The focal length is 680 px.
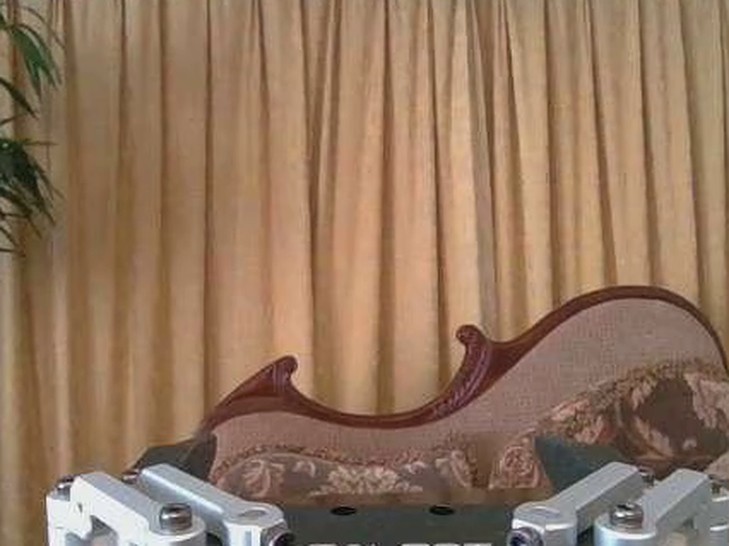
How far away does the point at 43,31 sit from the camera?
249.4 cm

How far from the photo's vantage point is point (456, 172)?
260.5 centimetres

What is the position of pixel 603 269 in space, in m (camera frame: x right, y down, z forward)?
(0.943, -0.013, 2.698)

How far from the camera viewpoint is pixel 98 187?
2.495m

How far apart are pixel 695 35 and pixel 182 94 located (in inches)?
81.11

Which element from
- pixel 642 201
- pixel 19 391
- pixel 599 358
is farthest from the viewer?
pixel 642 201

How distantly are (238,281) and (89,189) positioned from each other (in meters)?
0.651

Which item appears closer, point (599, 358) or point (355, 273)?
point (599, 358)

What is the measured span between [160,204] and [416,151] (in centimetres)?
99.4

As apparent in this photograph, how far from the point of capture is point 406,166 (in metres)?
2.615

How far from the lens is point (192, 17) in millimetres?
2567

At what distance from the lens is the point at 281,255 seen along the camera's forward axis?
2545mm

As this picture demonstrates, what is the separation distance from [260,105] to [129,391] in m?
1.191

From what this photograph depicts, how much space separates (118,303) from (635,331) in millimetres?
1788

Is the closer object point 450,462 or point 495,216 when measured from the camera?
point 450,462

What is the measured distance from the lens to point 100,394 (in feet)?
8.091

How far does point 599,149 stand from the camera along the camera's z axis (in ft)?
8.944

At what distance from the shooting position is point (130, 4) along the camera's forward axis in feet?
8.342

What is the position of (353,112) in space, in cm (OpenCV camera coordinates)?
(-4.4, -61.9, 261.6)

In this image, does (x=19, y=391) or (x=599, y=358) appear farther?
(x=19, y=391)

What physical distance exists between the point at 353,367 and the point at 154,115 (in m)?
1.210

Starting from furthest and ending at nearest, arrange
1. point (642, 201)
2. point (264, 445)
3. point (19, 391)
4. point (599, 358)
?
point (642, 201)
point (19, 391)
point (599, 358)
point (264, 445)

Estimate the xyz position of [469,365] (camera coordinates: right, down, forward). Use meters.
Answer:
(0.320, 0.283, 2.067)
